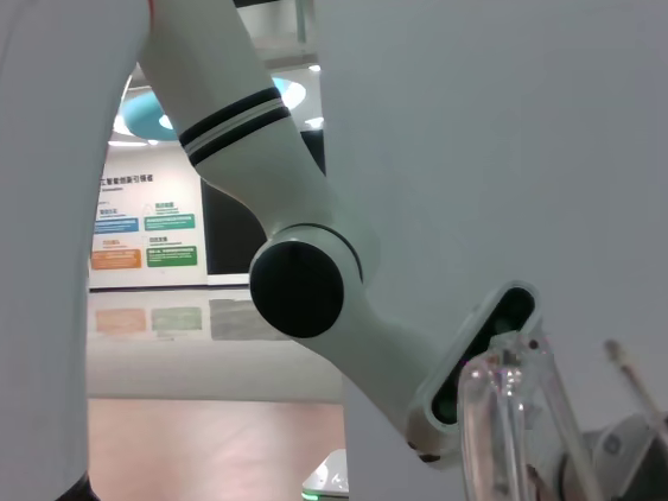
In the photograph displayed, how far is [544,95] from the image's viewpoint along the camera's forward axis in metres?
0.683

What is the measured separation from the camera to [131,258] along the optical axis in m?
5.835

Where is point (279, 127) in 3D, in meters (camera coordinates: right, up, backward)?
(-0.034, 0.077, -0.448)

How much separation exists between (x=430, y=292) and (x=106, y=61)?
0.484 metres

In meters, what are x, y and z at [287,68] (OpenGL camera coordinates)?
(-0.254, 1.000, -3.934)

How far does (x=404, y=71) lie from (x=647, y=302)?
322 mm

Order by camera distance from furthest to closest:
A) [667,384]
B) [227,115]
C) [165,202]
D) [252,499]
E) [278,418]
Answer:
[165,202] > [278,418] > [252,499] > [667,384] > [227,115]

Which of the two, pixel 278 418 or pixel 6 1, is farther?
pixel 278 418

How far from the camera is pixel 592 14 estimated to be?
0.660 metres

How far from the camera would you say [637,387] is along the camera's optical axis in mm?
687

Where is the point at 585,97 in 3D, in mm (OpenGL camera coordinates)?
(234, 142, -671)

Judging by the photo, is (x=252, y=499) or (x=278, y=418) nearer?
(x=252, y=499)

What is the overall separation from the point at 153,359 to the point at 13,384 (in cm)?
425.3

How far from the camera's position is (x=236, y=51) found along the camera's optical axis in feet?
1.428

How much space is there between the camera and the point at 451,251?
732 mm

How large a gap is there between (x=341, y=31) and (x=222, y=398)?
3227mm

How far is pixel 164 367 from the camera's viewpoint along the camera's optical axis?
4.216 m

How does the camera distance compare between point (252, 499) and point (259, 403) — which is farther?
point (259, 403)

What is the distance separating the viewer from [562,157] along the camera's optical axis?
0.684 metres

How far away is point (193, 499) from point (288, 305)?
243.5cm

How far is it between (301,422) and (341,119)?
2848 mm

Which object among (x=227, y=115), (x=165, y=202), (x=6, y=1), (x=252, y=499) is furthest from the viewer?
(x=165, y=202)

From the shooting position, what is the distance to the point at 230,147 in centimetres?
43.9
